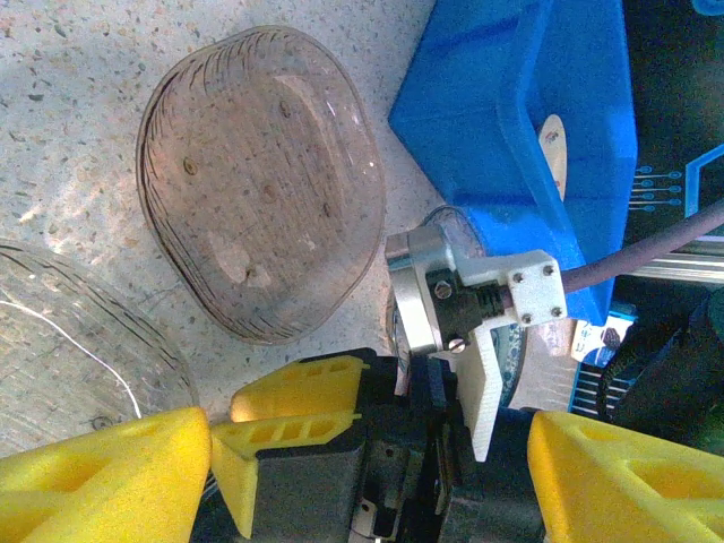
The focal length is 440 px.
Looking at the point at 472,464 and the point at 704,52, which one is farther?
the point at 704,52

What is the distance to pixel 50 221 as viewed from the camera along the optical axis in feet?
0.517

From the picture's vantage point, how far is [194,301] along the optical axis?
205mm

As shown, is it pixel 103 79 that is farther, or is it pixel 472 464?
pixel 103 79

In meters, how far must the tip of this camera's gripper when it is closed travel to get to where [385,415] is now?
0.070

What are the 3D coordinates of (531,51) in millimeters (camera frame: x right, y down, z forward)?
(94, -122, 243)

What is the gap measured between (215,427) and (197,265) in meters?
0.073

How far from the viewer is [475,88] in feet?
0.853

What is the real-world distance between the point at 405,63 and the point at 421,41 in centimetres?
2.3

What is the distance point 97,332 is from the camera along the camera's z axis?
0.571ft

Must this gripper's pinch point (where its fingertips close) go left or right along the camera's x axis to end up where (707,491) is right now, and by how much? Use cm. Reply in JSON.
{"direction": "right", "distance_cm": 4.9}

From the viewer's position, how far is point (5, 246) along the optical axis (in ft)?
0.487

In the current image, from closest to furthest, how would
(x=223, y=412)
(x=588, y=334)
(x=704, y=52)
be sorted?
1. (x=223, y=412)
2. (x=704, y=52)
3. (x=588, y=334)

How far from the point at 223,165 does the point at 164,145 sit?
0.096 ft

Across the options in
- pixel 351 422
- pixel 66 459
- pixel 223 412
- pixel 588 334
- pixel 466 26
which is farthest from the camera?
pixel 588 334

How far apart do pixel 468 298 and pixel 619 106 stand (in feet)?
1.552

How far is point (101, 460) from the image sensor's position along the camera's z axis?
0.070 metres

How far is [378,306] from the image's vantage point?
31.8 centimetres

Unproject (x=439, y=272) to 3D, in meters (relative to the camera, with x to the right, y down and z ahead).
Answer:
(0.025, 0.000, 0.144)

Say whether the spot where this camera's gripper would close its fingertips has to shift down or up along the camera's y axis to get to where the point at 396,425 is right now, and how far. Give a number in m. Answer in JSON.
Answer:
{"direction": "down", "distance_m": 0.020}

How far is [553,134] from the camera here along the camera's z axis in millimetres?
509

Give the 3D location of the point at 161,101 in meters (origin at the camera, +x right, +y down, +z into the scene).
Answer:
(-0.084, -0.071, 0.183)

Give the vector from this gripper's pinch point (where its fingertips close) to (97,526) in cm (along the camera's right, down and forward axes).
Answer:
(-3.6, 0.0, -3.6)

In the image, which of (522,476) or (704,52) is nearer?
(522,476)

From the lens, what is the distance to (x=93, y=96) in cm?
16.5

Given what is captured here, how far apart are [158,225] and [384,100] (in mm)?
180

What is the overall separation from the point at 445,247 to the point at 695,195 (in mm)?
790
